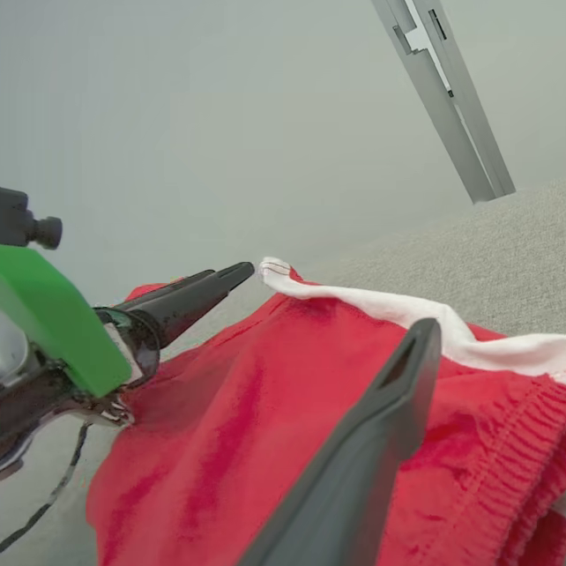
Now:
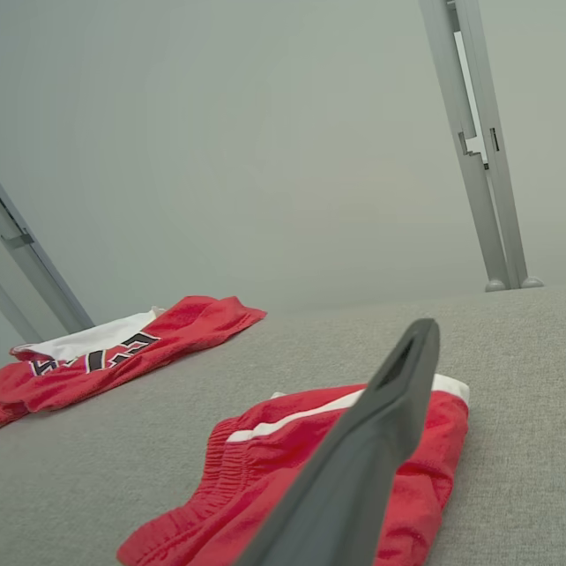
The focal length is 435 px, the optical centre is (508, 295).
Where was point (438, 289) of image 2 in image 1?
[420, 224]
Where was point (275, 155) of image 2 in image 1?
[198, 107]
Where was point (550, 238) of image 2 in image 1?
[531, 136]
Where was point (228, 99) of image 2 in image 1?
[126, 52]
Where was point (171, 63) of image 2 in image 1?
[53, 26]
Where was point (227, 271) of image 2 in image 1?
[194, 251]
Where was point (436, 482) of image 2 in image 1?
hidden
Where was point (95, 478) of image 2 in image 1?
[30, 515]
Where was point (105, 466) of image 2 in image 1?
[40, 499]
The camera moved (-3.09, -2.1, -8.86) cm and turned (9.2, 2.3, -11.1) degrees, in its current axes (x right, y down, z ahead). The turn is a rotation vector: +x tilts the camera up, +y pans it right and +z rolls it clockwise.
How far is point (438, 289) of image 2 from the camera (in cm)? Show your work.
Match in image 1: (420, 224)
Lens distortion: small
Corrected for the turn = (420, 224) rotated by (-9.2, -2.3, 11.1) degrees = (412, 277)
Parallax in x = 412 − 438 = -26 px
Pixels from centre = 412 − 508 = -96 px
Depth = (focal length × move right − pixels from centre × move ahead) / parallax = (435 × (-3.09) − (-96) × (-8.86)) / (-26) = (-1344.15 − 850.56) / (-26) = -2194.71 / (-26) = 84.4 cm
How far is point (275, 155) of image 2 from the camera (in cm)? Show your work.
Match in image 1: (198, 107)
Lens distortion: too large to triangulate
Estimated depth ≈ 74.9 cm
